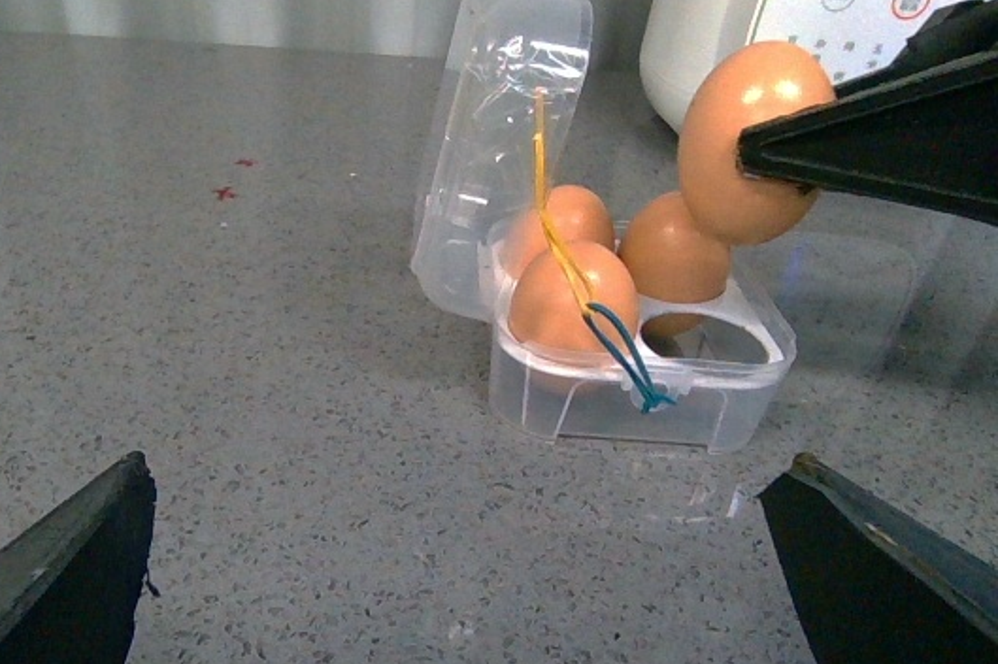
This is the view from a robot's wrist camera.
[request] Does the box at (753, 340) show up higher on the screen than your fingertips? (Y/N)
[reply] Y.
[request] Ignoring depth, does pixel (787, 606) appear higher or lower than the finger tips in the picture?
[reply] In the picture, pixel (787, 606) appears lower than the finger tips.
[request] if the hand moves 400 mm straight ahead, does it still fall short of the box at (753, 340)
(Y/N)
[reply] N.
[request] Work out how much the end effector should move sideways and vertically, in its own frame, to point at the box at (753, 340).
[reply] The sideways and vertical offset from the gripper's axis to the box at (753, 340) is 124 mm to the right and 75 mm down.
